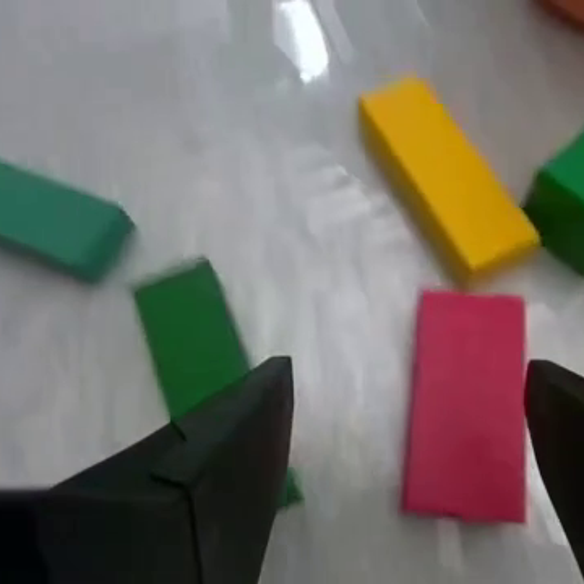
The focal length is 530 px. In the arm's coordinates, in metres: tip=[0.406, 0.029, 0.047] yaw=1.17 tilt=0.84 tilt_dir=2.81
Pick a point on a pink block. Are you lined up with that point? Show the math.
Pink block: pixel (466, 403)
Going straight down, the gripper lands at: (412, 420)
Error right in the image ≈ 0.014 m
Error up in the image ≈ 0.005 m
Image right, in the arm's axes = (cos(yaw), sin(yaw)) = (cos(1.17), sin(1.17)) = (0.390, 0.921)
Image up, in the arm's axes = (-sin(yaw), cos(yaw)) = (-0.921, 0.390)
Move = error right × image right + error up × image up = 0.014 × (0.390, 0.921) + 0.005 × (-0.921, 0.390) = (0.001, 0.015) m
Goal = tip + move = (0.406, 0.029) + (0.001, 0.015) = (0.407, 0.044) m
Distance to move = √(0.001² + 0.015²) = 0.015 m
Lined up (within 0.02 m)? 0.015 < 0.02, so yes
